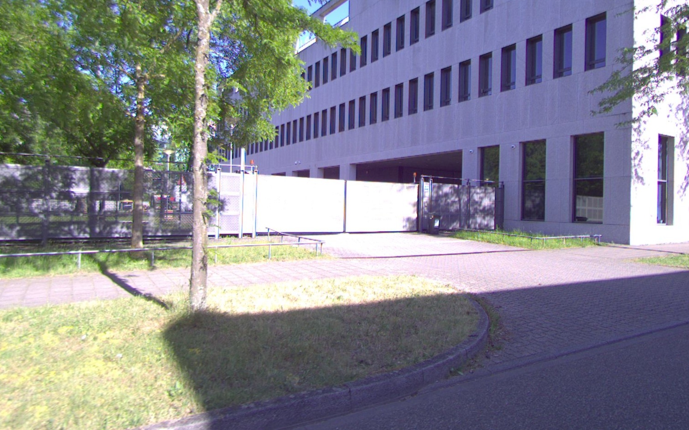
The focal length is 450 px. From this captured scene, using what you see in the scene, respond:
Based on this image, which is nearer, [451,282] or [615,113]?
[451,282]

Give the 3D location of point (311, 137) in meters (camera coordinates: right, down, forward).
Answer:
(-3.09, -6.88, 41.59)

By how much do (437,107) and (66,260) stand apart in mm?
23062

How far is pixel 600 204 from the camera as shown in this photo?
19.3 m

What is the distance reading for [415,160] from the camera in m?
36.0

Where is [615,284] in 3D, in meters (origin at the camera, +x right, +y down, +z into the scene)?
(5.15, 1.27, 8.70)

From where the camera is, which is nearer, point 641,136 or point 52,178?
point 52,178

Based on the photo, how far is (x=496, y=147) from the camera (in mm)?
23679

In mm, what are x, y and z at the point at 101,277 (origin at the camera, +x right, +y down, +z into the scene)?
(-4102, 1009, 7608)

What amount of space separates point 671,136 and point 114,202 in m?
22.9

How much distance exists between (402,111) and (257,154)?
26854mm

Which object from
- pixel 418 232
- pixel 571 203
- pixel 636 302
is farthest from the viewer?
pixel 571 203

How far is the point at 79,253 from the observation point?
30.4ft

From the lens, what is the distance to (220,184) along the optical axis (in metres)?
15.7

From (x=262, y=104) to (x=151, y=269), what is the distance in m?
4.76

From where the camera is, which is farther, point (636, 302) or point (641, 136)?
point (641, 136)

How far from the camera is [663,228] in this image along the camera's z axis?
792 inches

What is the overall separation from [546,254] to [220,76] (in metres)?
11.1

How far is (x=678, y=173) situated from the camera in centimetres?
2074

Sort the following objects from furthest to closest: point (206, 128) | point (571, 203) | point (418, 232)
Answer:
point (571, 203) → point (418, 232) → point (206, 128)

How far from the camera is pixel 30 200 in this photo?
1279 cm

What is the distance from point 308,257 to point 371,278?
8.75ft

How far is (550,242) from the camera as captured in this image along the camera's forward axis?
15890 mm
